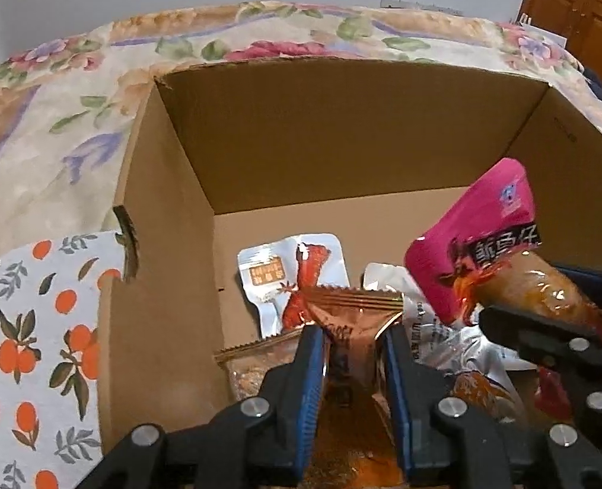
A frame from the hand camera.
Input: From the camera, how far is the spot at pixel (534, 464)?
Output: Roughly 5.6 centimeters.
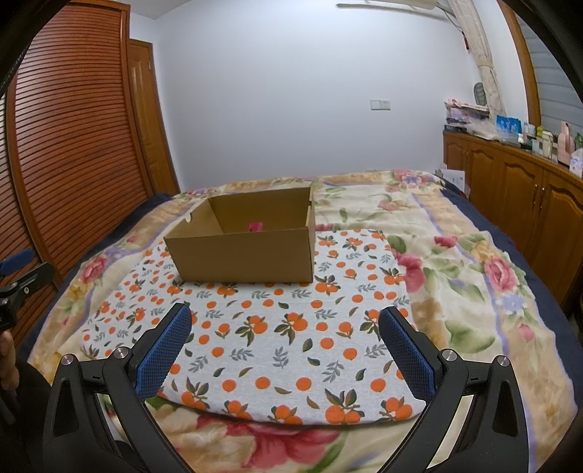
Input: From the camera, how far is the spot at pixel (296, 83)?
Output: Roughly 148.9 centimeters.
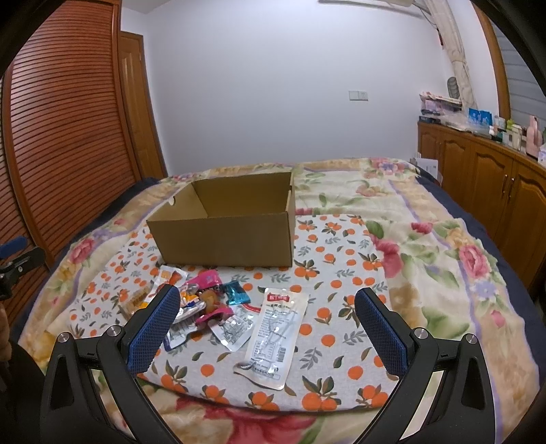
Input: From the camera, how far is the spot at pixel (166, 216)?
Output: Roughly 46.9 centimeters.
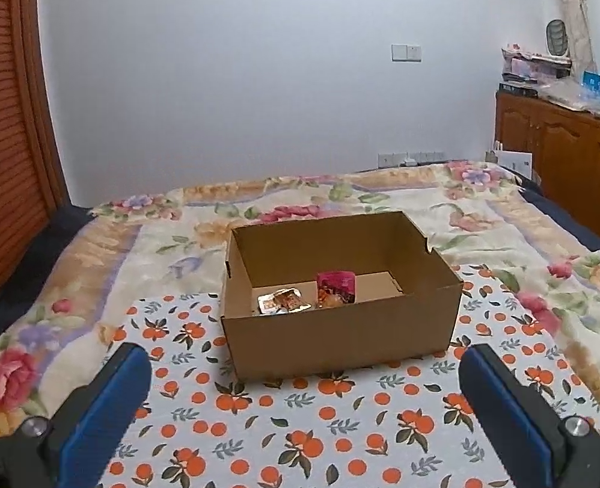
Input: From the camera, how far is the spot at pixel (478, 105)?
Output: Roughly 188.5 centimeters.
